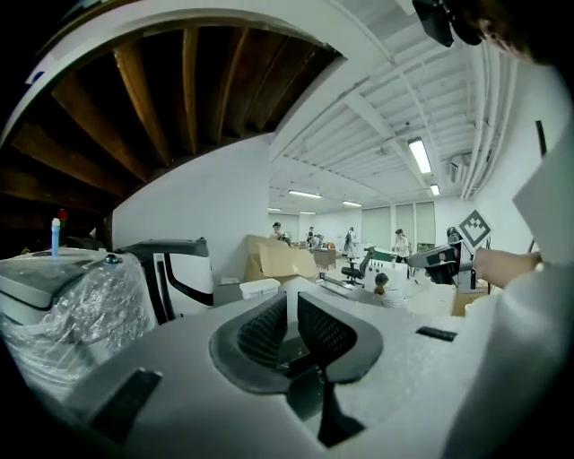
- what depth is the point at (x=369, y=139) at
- 1.67 metres.
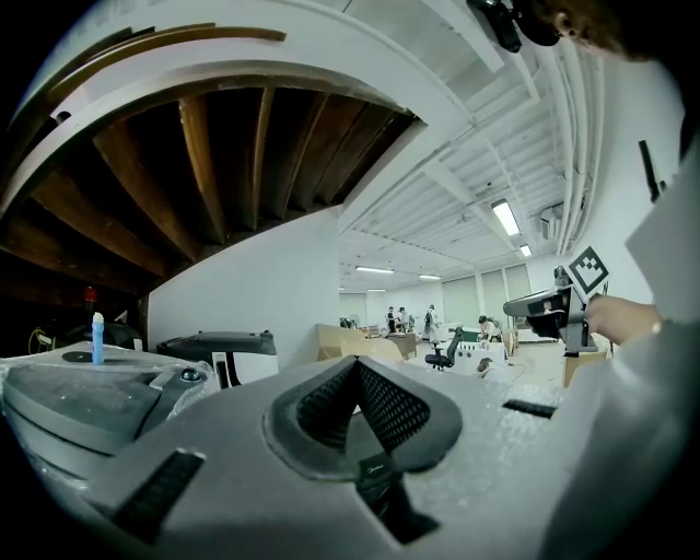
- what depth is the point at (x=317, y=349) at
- 1.49 metres.
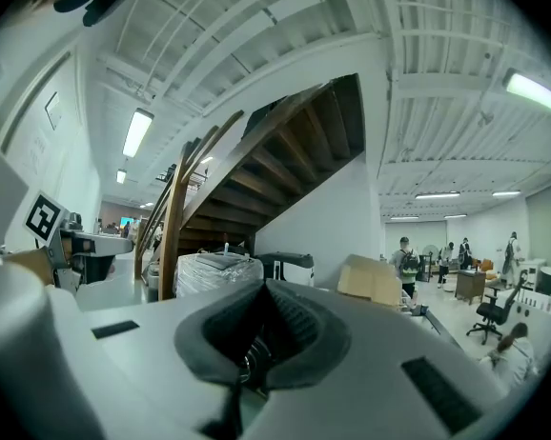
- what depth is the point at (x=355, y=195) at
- 1.74 metres.
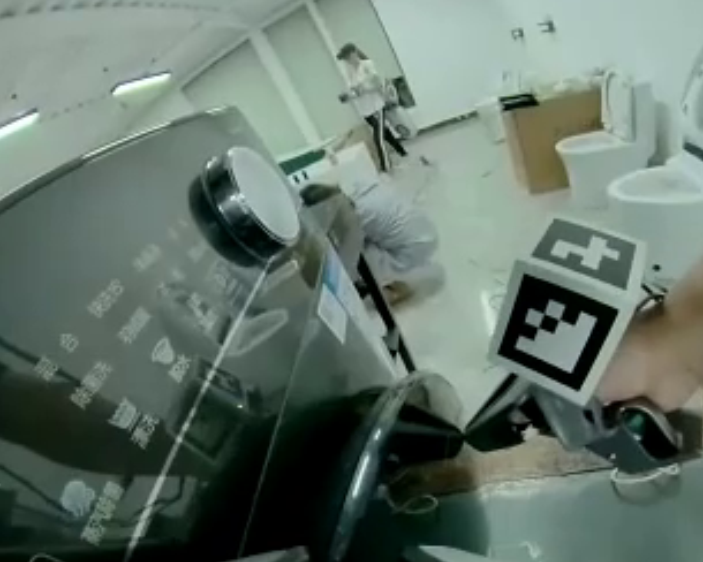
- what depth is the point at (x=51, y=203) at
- 0.10 metres.
